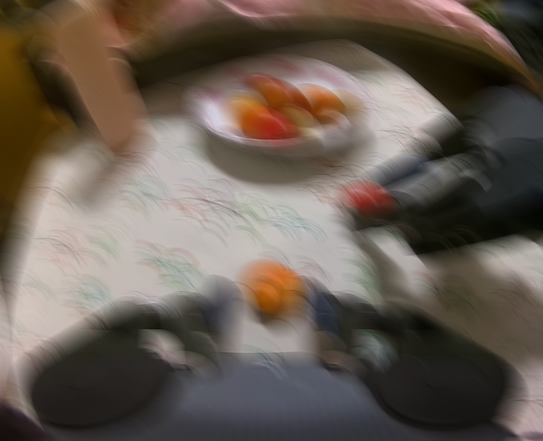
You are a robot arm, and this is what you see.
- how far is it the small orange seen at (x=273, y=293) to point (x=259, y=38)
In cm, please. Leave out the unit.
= 31.7
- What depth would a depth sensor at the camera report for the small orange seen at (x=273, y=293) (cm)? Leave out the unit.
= 13.8
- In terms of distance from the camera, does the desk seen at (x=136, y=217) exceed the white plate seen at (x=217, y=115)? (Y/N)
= N.
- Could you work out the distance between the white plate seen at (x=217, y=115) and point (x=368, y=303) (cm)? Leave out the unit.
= 22.9
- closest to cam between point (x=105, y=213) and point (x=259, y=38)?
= point (x=105, y=213)
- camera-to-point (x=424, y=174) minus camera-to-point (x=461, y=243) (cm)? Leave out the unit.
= 6.9
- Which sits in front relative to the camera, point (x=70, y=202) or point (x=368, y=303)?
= point (x=368, y=303)
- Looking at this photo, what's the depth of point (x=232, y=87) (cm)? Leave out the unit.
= 27.3
